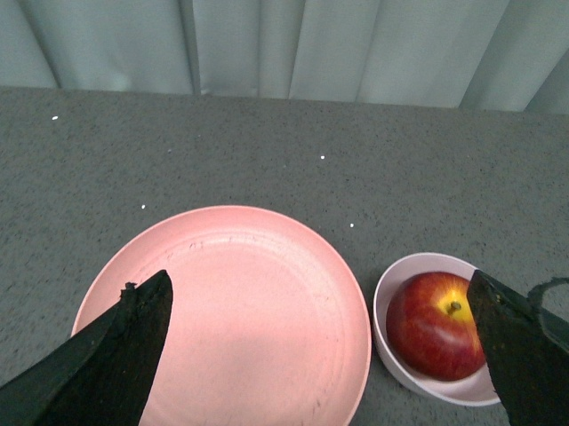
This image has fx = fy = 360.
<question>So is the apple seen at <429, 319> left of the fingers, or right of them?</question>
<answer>From the hand's current position, the apple seen at <429, 319> is to the right.</answer>
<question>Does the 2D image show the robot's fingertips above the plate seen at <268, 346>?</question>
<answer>Yes.</answer>
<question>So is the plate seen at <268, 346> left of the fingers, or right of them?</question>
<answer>From the hand's current position, the plate seen at <268, 346> is to the left.</answer>
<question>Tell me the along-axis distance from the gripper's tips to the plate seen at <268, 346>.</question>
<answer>Looking down the gripper's axis, the fingertips are behind the plate seen at <268, 346> by 12.1 cm.</answer>
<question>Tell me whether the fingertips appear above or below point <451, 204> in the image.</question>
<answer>The fingertips appear below point <451, 204> in the image.</answer>
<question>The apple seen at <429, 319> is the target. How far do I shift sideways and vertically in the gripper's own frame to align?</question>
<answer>In the tool frame, pointing the fingers straight at the apple seen at <429, 319> calls for a shift of 9.5 cm to the right and 12.3 cm down.</answer>
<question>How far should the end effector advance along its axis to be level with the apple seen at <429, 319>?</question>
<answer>Ignoring sideways offset, the apple seen at <429, 319> is ahead of the fingertips along the gripper's axis by 10.4 cm.</answer>
